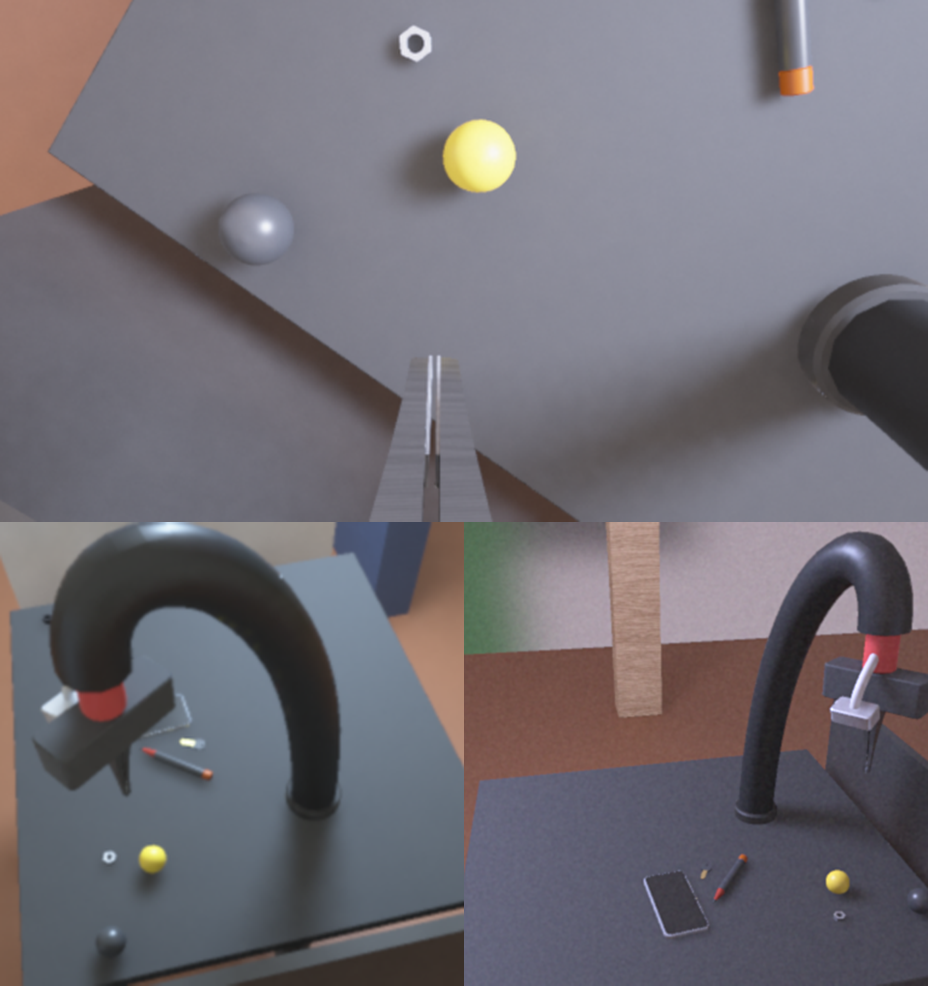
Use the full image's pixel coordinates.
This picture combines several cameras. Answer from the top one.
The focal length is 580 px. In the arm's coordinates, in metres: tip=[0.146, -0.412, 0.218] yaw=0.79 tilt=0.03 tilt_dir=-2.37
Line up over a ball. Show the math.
Ball: at (479, 156)
Where the gripper would land: (450, 177)
Offset right in the image ≈ 0.015 m
Offset up in the image ≈ 0.013 m
Image right, in the arm's axes = (cos(yaw), sin(yaw)) = (cos(0.79), sin(0.79)) = (0.704, 0.710)
Image up, in the arm's axes = (-sin(yaw), cos(yaw)) = (-0.710, 0.704)
Move = offset right × image right + offset up × image up = 0.015 × (0.704, 0.710) + 0.013 × (-0.710, 0.704) = (0.001, 0.020) m
Goal = tip + move = (0.146, -0.412) + (0.001, 0.020) = (0.147, -0.392) m
Length of the move = √(0.001² + 0.020²) = 0.02002 m
Already lined up (within 0.02 m)? 0.02002 ≥ 0.02, so no
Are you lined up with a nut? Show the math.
Nut: at (405, 39)
Where the gripper would land: (450, 177)
Offset right in the image ≈ -0.028 m
Offset up in the image ≈ 0.072 m
Image right, in the arm's axes = (cos(yaw), sin(yaw)) = (cos(0.79), sin(0.79)) = (0.704, 0.710)
Image up, in the arm's axes = (-sin(yaw), cos(yaw)) = (-0.710, 0.704)
Move = offset right × image right + offset up × image up = -0.028 × (0.704, 0.710) + 0.072 × (-0.710, 0.704) = (-0.071, 0.031) m
Goal = tip + move = (0.146, -0.412) + (-0.071, 0.031) = (0.075, -0.381) m
Length of the move = √((-0.071)² + 0.031²) = 0.077 m
Lined up (within 0.02 m)? 0.077 ≥ 0.02, so no
